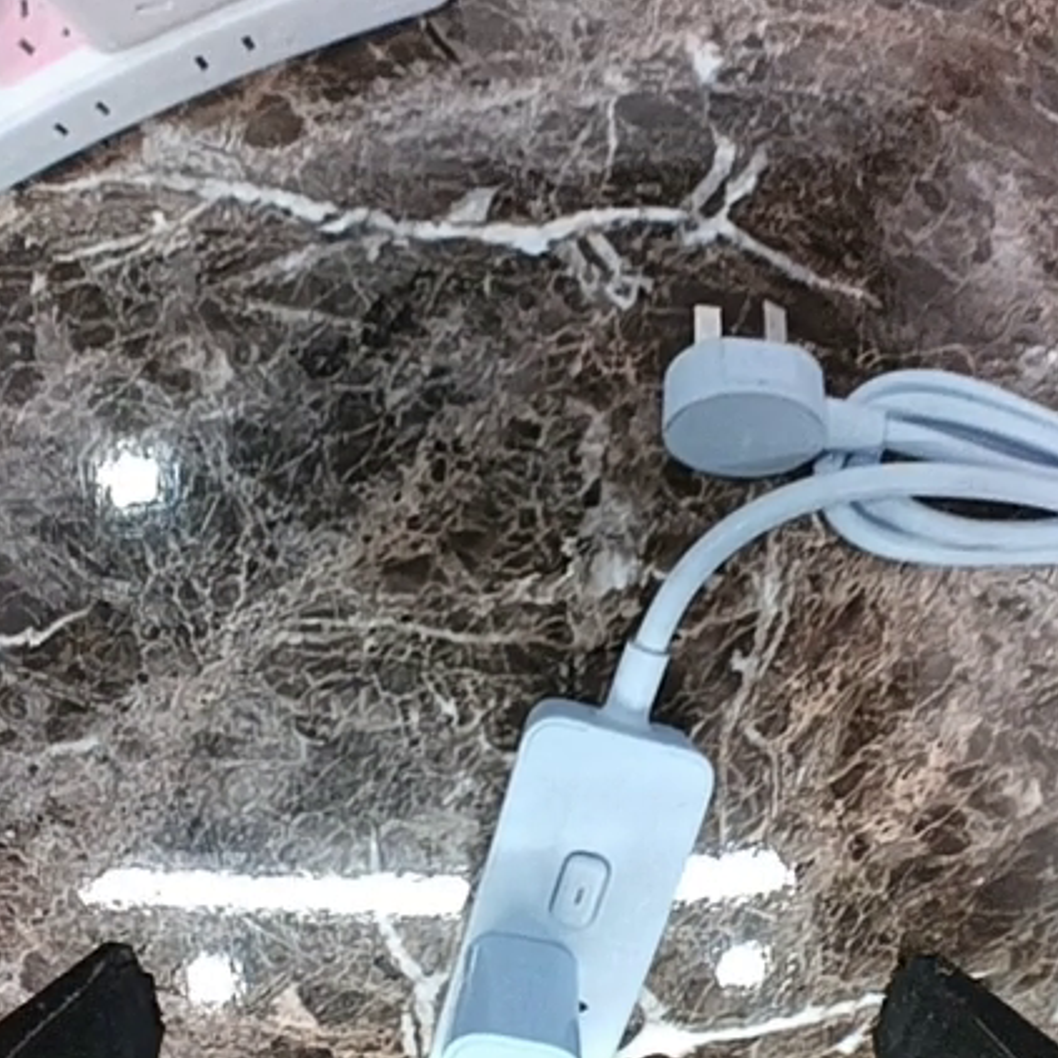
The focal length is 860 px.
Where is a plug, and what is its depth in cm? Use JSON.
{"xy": [745, 397], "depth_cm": 16.9}
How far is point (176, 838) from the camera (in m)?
0.214
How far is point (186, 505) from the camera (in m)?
0.207
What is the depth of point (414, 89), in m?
0.197
